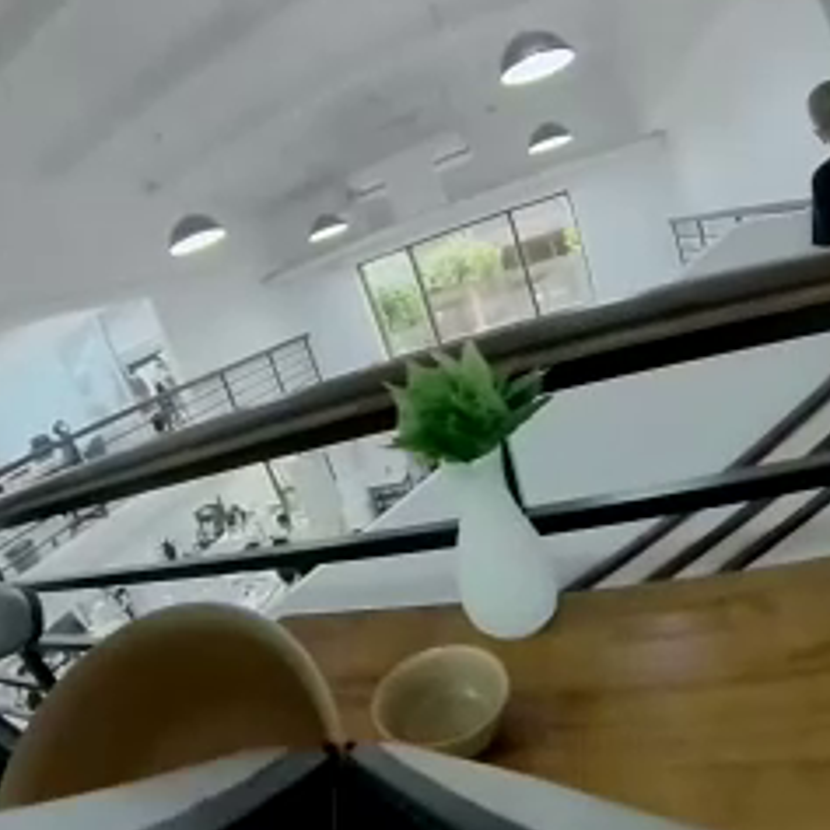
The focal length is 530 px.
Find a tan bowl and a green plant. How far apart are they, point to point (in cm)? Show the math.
Tan bowl: pixel (446, 698), depth ≈ 49.1 cm
Green plant: pixel (464, 404), depth ≈ 47.7 cm
Gap across the image ≈ 28.1 cm
Depth gap = 49.1 - 47.7 = 1.4 cm
Total distance = √(gap across the image² + depth gap²) = √(28.1² + 1.4²) = 28.1 cm
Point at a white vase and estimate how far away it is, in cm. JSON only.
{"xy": [509, 593], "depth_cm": 53.8}
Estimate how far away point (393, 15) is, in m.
3.875
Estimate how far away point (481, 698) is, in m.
0.473
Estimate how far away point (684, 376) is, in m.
1.871
